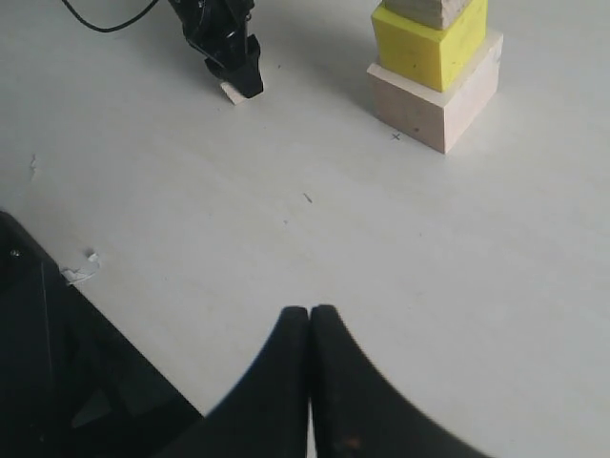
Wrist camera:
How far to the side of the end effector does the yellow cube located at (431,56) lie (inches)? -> right: 3.8 in
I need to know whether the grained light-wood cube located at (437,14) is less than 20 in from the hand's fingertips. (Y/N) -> Y
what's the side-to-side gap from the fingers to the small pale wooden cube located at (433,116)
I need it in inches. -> right: 4.4 in
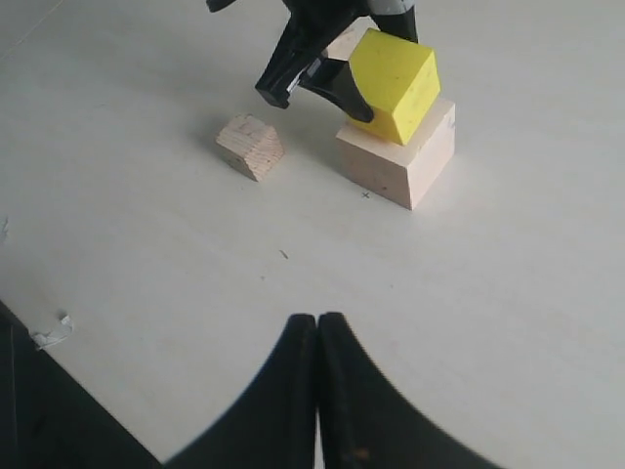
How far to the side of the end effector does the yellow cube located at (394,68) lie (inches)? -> right: 2.7 in
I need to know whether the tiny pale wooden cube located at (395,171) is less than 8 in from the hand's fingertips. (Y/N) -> N
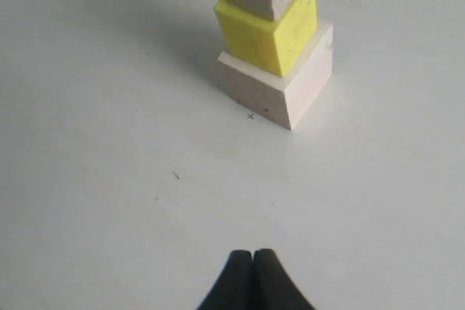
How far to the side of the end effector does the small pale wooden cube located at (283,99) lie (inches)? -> right: 1.4 in
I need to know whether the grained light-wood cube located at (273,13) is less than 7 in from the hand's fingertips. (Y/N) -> N
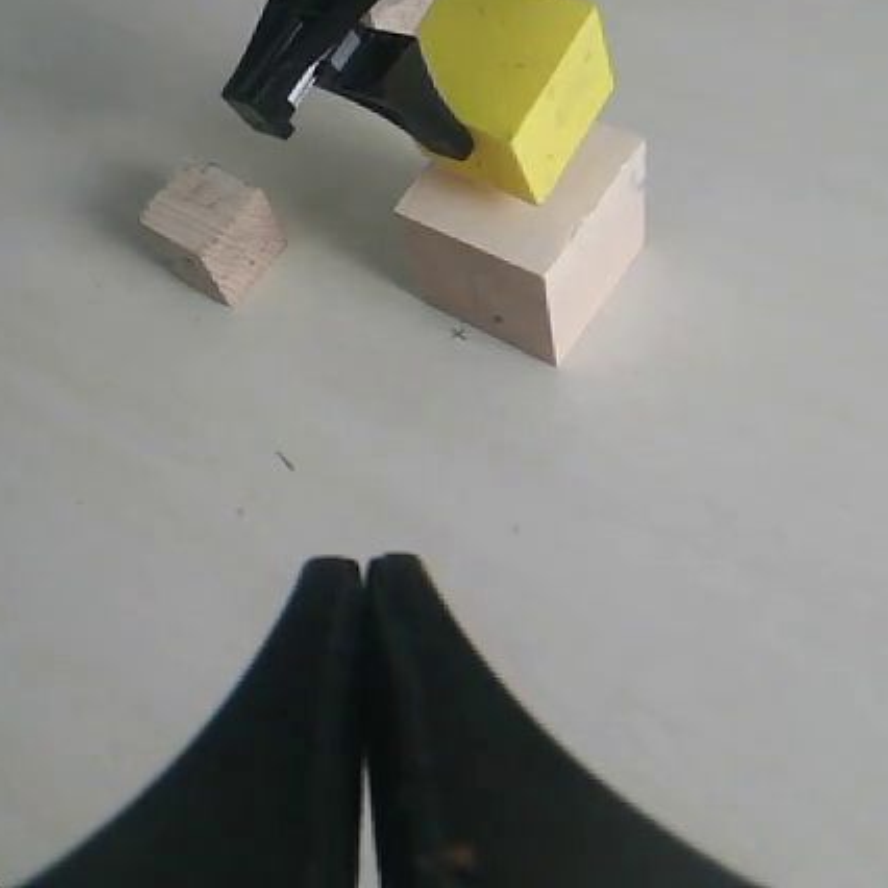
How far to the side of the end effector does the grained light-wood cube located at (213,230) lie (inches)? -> left: 2.6 in
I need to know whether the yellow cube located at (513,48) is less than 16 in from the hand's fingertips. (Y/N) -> Y
